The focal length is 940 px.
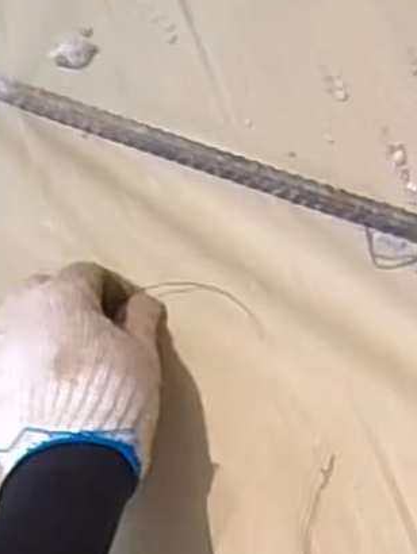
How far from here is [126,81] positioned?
2.164ft

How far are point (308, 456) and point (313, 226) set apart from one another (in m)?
0.152

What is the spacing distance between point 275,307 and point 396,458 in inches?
4.66

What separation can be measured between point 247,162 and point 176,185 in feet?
0.159

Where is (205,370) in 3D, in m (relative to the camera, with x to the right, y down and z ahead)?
(-0.002, 0.056, 0.560)

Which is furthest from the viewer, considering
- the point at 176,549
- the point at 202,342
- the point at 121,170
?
the point at 121,170

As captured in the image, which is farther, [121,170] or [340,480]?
[121,170]

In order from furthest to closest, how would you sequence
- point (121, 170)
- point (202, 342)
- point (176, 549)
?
1. point (121, 170)
2. point (202, 342)
3. point (176, 549)

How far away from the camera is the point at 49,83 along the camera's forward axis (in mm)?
658

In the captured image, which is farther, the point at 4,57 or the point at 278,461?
the point at 4,57

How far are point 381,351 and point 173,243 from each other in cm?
15.0

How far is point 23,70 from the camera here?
664 millimetres

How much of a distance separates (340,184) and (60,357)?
0.230 meters

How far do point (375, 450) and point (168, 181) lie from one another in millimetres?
223

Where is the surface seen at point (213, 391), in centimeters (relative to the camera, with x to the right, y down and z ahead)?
(0.3, 6.8, 55.5)

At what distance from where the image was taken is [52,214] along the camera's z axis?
0.615 metres

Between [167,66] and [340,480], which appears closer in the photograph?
[340,480]

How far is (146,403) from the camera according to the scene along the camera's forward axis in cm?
48.4

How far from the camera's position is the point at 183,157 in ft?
2.037

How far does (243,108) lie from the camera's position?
64.0 cm

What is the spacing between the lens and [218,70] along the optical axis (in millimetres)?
655

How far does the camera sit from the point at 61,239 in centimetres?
61.0

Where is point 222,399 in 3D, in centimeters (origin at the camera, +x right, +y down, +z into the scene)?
(0.8, 7.2, 55.1)
